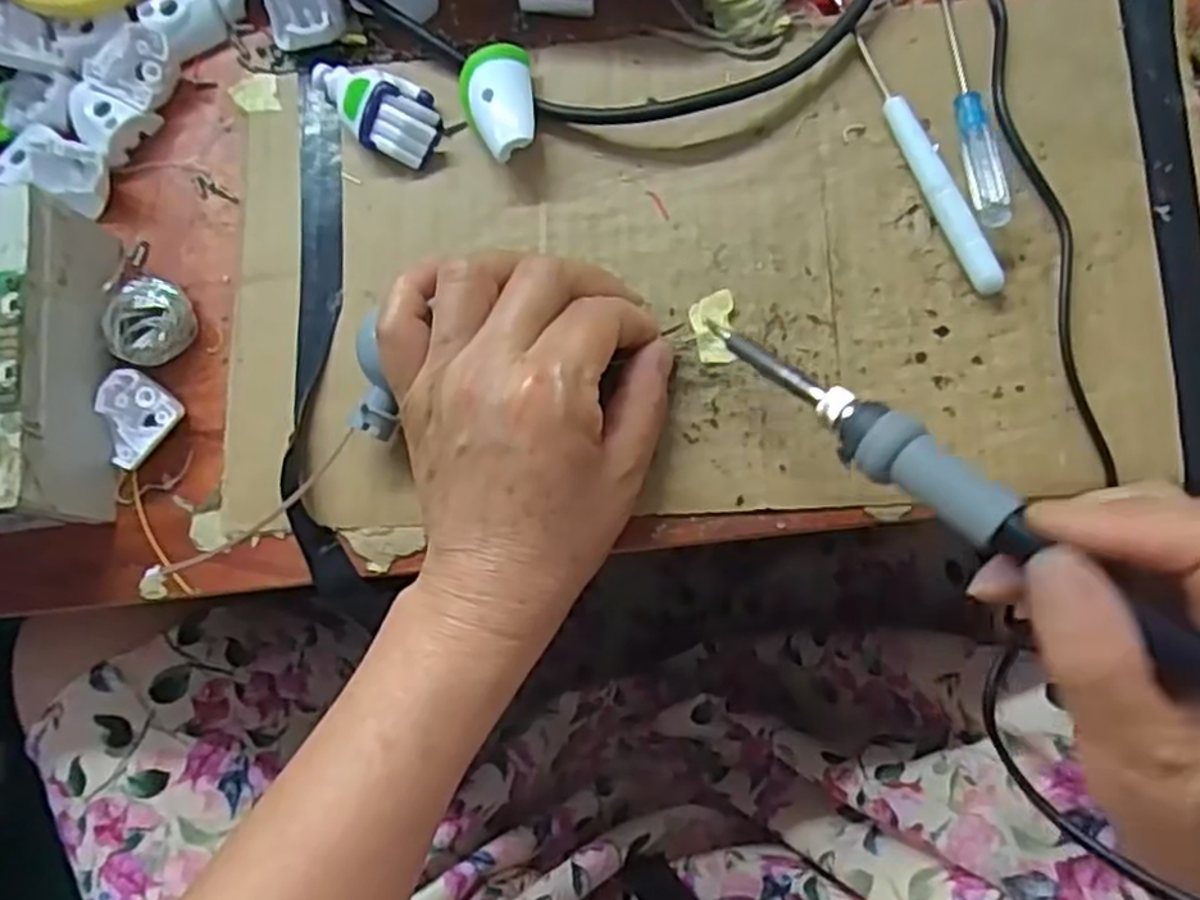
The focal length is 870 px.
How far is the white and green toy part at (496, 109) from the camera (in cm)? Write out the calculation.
Opposite edges: (492, 43), (503, 162)
True size: about 4.7 cm
Apparent size = sqrt((503 - 492)^2 + (162 - 43)^2) = 120 px
Depth = focal length * true size / apparent size = 870 * 4.7 / 120 = 34.1 cm
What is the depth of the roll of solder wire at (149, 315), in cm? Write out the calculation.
Opposite edges: (101, 321), (198, 321)
True size: about 3.8 cm
Apparent size = 198 - 101 = 97 px
Depth = focal length * true size / apparent size = 870 * 3.8 / 97 = 34.1 cm
